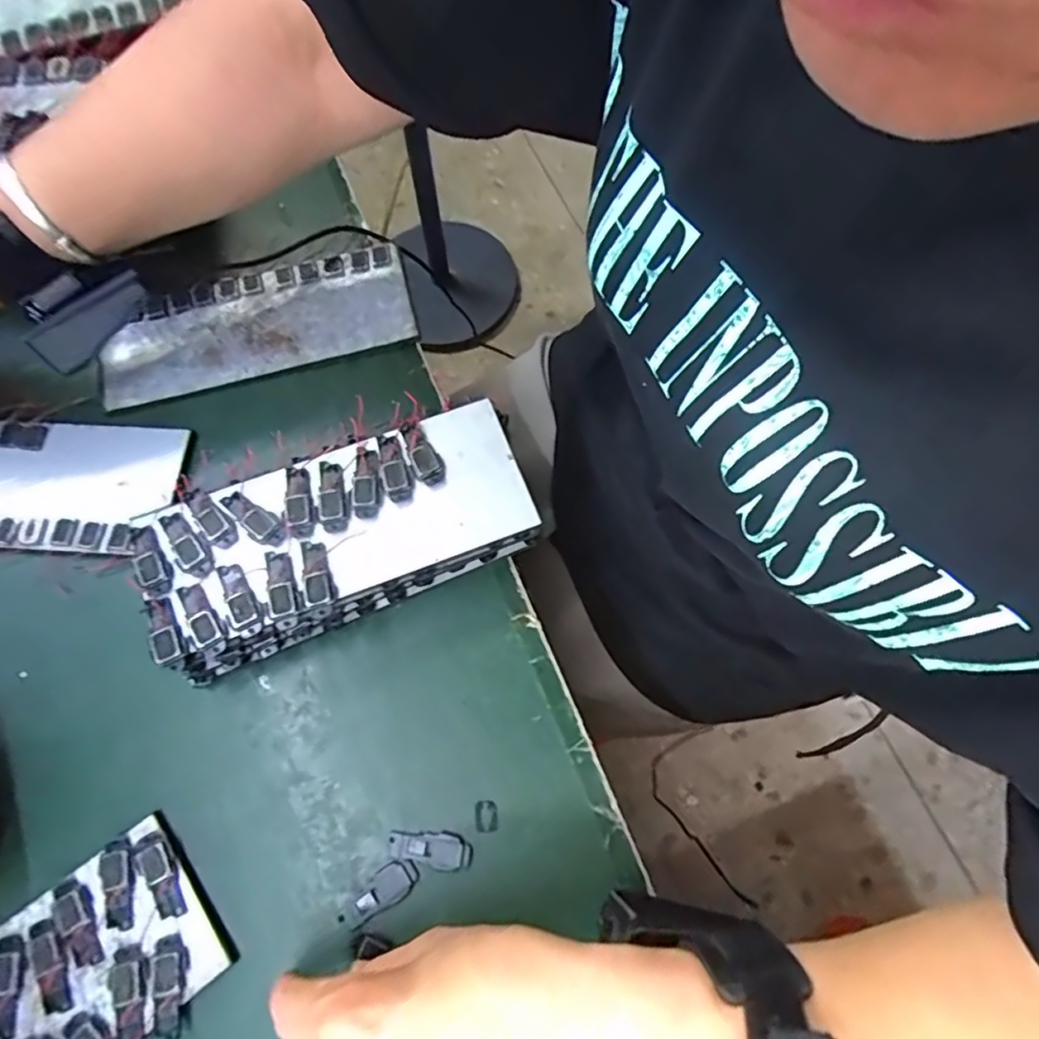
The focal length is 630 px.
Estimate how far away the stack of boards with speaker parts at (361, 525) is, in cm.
34.2
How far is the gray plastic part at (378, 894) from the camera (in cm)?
30.1
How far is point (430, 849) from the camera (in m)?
0.31
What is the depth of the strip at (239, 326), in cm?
41.3
